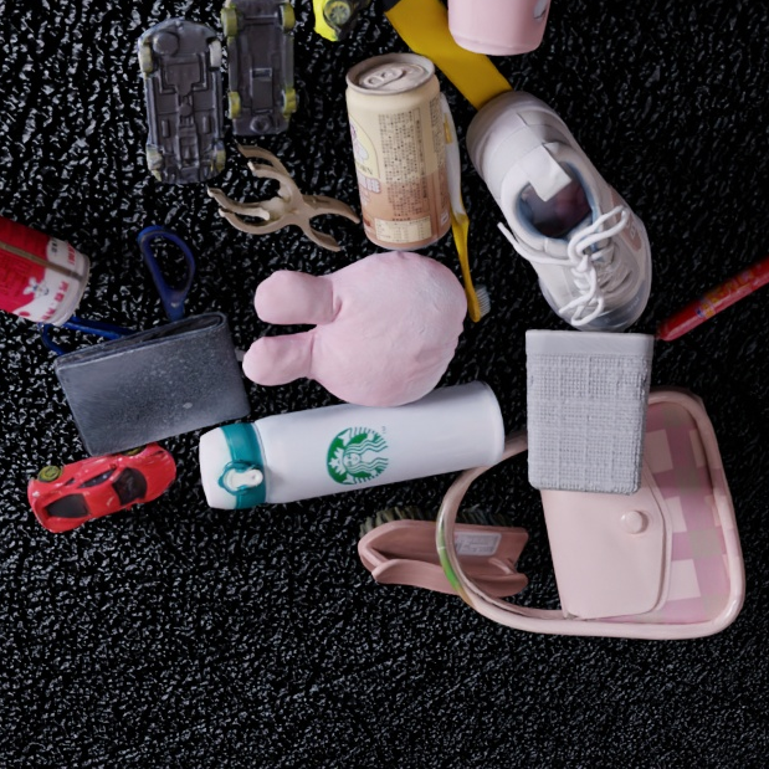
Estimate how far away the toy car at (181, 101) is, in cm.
68.1
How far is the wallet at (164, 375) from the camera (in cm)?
79.1
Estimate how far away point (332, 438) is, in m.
0.810
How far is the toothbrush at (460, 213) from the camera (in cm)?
79.6
